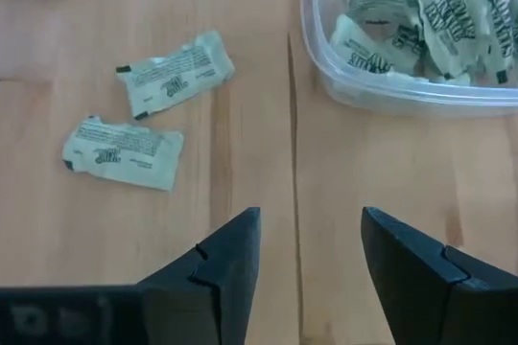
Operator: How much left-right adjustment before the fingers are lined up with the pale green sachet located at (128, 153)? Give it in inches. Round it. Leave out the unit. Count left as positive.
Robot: 4
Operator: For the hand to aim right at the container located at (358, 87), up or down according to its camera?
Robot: up
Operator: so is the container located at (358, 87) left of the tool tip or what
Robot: No.
